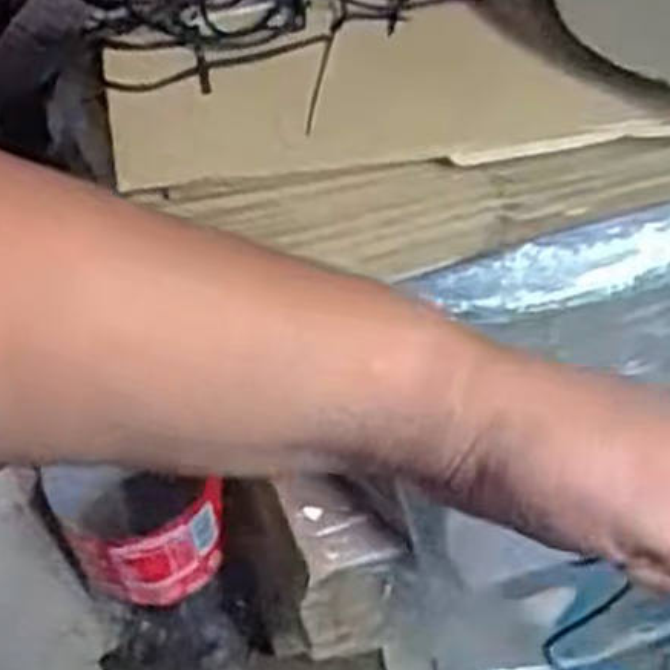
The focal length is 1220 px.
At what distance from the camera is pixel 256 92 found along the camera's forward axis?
0.450 m

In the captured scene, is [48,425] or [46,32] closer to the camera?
[48,425]

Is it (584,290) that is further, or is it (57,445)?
(584,290)

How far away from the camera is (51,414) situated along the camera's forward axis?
0.331 m

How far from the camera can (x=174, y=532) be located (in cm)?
64.0

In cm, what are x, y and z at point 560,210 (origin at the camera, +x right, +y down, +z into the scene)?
(8.3, -4.6, 46.1)

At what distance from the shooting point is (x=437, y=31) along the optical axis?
0.484 metres

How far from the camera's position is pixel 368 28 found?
479 mm

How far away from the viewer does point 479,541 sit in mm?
594

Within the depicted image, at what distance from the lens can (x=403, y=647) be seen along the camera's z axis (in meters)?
0.790

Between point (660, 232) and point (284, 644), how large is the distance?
417 mm

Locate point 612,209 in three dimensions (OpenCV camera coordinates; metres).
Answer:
(0.103, -0.047, 0.465)

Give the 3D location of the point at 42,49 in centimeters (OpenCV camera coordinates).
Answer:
(-11.7, -11.4, 47.9)

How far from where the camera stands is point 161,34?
46.6cm

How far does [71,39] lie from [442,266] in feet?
0.559

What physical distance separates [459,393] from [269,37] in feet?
0.654

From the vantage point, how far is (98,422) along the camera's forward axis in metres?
0.333

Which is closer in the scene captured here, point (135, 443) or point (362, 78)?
point (135, 443)

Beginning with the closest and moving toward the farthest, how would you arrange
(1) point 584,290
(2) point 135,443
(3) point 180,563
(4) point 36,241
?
1. (4) point 36,241
2. (2) point 135,443
3. (1) point 584,290
4. (3) point 180,563

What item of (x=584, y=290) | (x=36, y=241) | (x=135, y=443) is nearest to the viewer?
(x=36, y=241)

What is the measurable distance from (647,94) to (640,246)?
0.055 meters

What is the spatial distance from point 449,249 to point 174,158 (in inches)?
4.28

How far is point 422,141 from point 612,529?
0.178 metres
